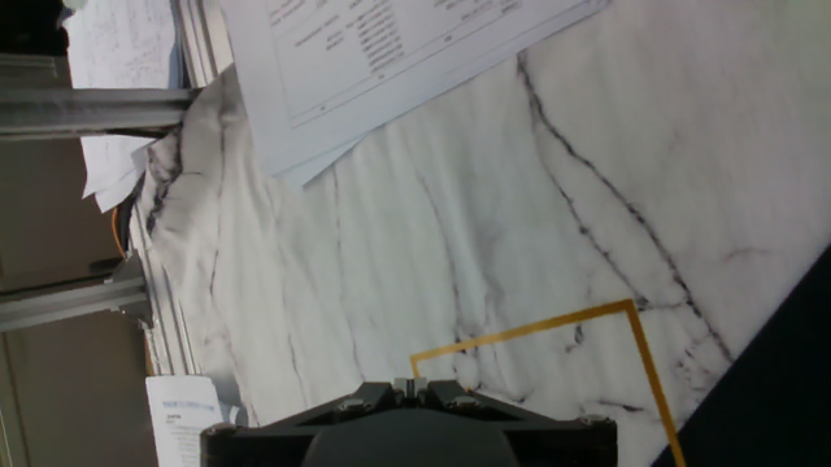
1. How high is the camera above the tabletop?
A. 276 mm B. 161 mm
A
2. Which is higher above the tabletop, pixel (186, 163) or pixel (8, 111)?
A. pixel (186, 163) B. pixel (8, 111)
B
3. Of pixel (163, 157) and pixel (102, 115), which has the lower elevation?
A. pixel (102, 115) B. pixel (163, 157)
B
